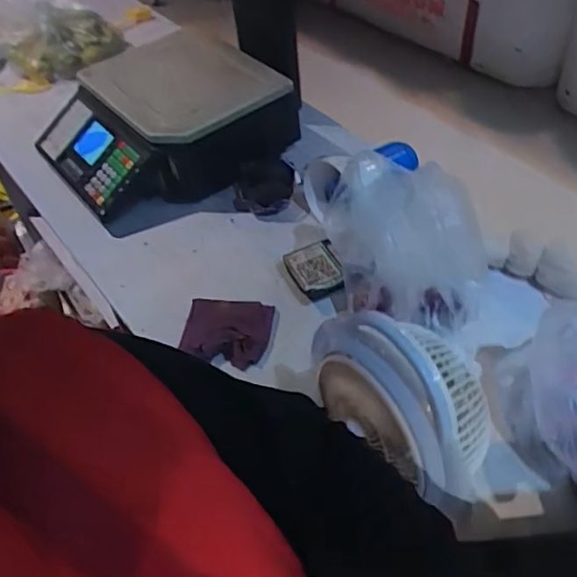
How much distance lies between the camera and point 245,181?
44.50 inches

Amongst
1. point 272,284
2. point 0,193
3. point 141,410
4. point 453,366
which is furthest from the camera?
point 0,193

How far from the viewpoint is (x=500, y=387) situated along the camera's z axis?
0.814 m

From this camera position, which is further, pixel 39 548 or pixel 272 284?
pixel 272 284

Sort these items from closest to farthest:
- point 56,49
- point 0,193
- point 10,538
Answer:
point 10,538 < point 56,49 < point 0,193

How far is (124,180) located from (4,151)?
392 mm

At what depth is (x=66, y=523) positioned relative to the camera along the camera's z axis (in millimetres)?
232

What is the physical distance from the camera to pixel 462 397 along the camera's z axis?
59.9cm

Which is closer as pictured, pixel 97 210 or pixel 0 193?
pixel 97 210

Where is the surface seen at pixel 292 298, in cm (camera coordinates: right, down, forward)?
(0.7, 1.7, 97.0)

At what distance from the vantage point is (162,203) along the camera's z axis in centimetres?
112.3

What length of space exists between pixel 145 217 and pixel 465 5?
1.944m

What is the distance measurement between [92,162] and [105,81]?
166mm

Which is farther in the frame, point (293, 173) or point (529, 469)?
point (293, 173)

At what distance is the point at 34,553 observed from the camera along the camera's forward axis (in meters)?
0.219

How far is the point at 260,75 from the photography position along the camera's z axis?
1.129m

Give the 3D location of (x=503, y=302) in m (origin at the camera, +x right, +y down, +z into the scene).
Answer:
(0.345, 0.022, 0.942)

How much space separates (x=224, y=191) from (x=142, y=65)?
0.337m

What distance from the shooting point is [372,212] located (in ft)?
2.879

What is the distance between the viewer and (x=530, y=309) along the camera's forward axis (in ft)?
3.052

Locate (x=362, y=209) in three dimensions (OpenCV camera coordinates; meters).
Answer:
(0.114, -0.122, 0.904)

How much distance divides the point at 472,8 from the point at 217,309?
2076 millimetres

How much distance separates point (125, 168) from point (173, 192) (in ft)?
0.321
